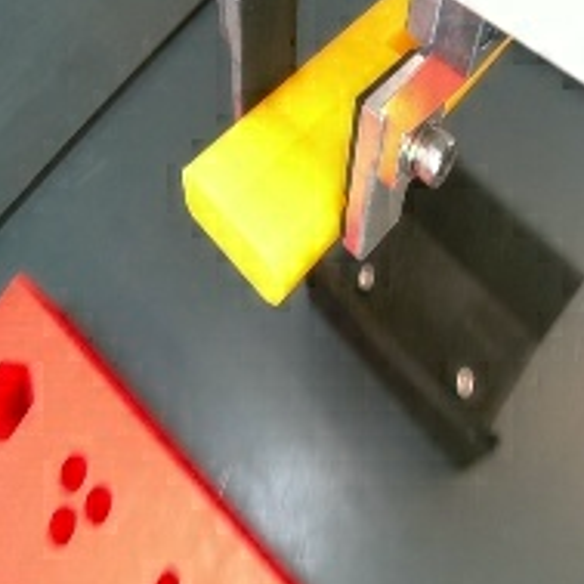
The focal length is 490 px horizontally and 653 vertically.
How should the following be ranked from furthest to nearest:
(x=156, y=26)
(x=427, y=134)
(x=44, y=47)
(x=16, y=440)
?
(x=156, y=26) → (x=44, y=47) → (x=16, y=440) → (x=427, y=134)

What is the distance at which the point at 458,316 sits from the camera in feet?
0.99

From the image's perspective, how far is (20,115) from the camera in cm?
35.3

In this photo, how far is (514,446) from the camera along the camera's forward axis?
0.29 m

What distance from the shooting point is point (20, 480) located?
0.853 feet

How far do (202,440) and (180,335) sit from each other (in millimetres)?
55

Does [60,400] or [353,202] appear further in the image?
[60,400]

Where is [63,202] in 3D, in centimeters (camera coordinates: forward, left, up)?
(36.6, 17.6, 5.2)

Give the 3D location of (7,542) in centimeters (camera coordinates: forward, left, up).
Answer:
(25.2, 14.9, -9.8)

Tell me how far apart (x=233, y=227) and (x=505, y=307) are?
0.22m

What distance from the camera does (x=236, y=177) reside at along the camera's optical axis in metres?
0.14

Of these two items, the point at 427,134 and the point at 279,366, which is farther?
the point at 279,366

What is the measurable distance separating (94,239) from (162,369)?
0.316ft

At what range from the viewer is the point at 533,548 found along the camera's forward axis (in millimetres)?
271

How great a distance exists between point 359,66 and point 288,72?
27mm

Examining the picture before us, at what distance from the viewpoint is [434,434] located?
0.897 feet

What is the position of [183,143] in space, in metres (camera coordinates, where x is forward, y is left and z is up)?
(0.369, 0.084, 0.086)

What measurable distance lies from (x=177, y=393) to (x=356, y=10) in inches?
10.43

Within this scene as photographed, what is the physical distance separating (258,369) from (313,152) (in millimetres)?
182

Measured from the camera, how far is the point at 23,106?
35.3 centimetres

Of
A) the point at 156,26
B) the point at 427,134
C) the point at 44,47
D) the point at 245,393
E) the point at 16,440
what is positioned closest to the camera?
the point at 427,134

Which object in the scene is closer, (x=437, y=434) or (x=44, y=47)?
(x=437, y=434)

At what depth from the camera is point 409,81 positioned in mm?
115
